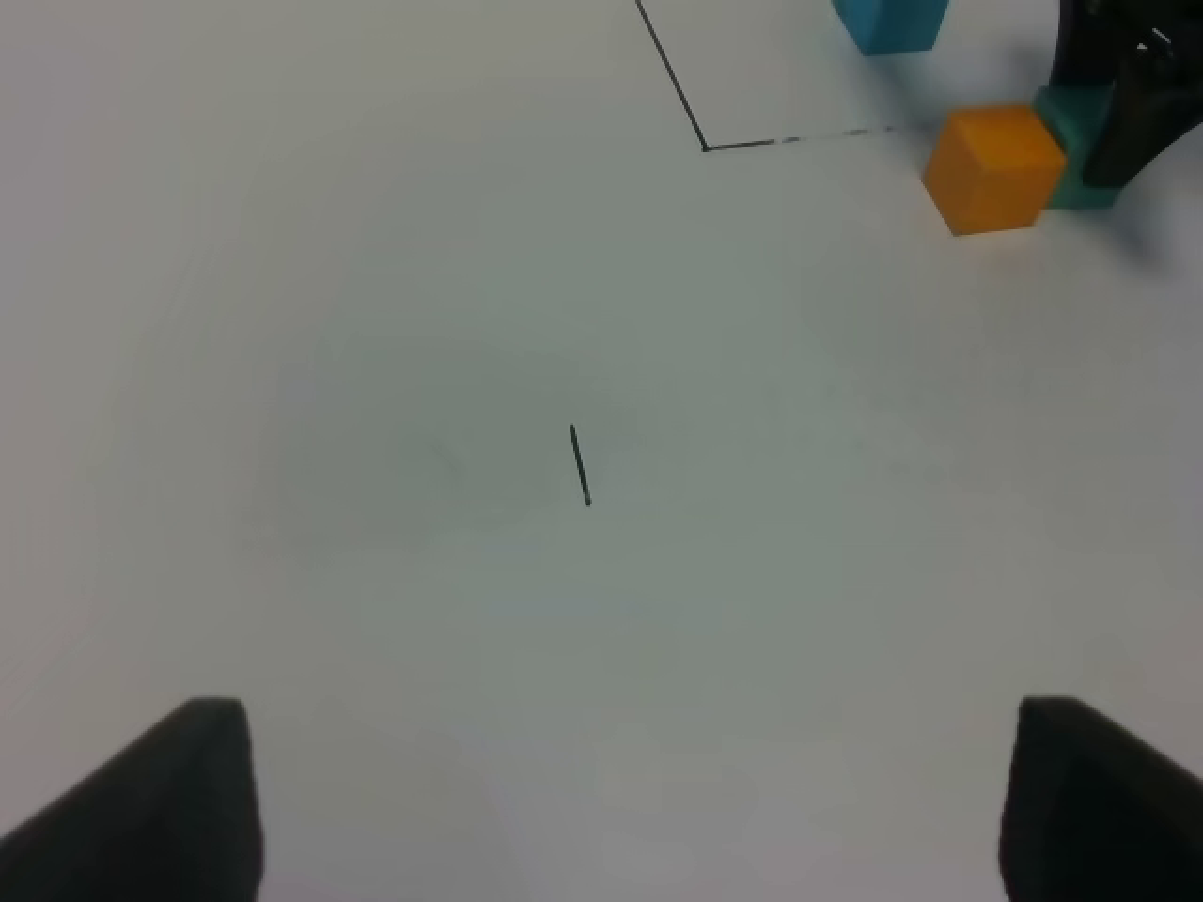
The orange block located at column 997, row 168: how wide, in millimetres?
63 millimetres.

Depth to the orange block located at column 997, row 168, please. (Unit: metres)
0.494 metres.

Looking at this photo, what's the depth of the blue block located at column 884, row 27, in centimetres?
57.9 centimetres.

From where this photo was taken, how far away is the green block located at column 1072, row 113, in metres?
0.507 metres.

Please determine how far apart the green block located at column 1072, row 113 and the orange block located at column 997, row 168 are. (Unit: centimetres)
4.8 centimetres.

